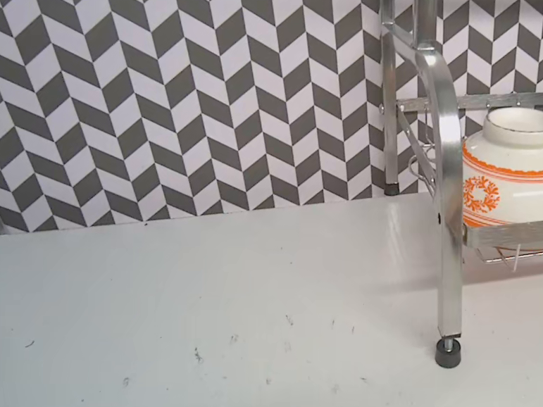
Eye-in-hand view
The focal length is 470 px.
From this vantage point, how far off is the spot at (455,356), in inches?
10.5 inches
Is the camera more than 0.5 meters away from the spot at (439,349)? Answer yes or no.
no
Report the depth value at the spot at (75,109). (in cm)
49.1 centimeters
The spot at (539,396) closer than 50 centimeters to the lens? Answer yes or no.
yes
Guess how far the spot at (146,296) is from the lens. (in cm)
40.2 centimeters
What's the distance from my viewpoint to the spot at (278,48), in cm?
45.6 centimeters
